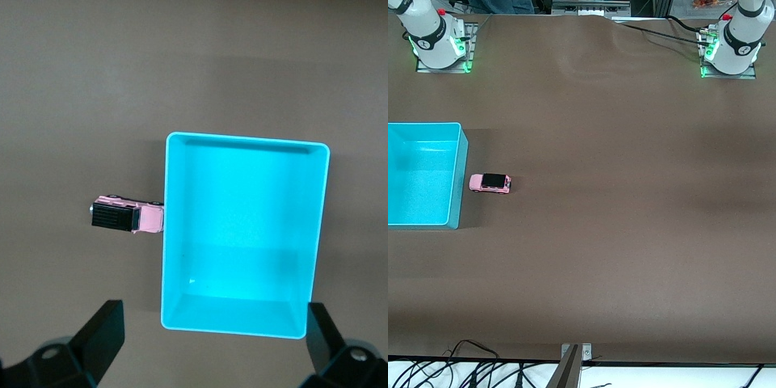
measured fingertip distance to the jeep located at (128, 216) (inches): 14.9
